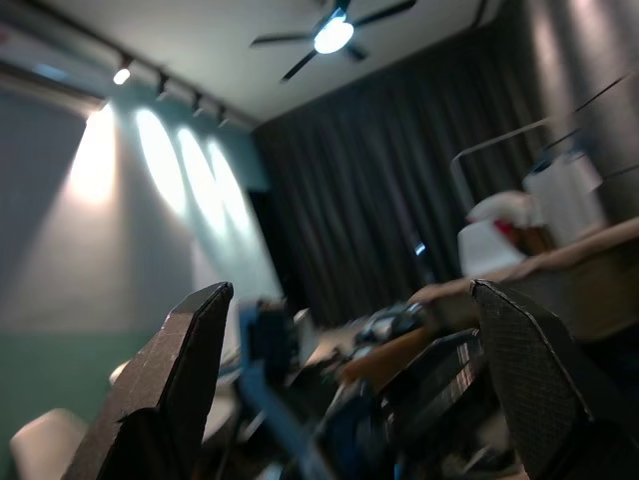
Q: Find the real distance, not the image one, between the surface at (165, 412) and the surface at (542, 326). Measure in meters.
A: 0.074m
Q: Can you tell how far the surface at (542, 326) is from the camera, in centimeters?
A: 8.2cm
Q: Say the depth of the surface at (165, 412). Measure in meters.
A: 0.070m
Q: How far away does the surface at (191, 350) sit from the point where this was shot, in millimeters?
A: 86mm
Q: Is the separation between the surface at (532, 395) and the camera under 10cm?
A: Yep
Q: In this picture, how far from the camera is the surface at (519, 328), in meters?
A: 0.088m
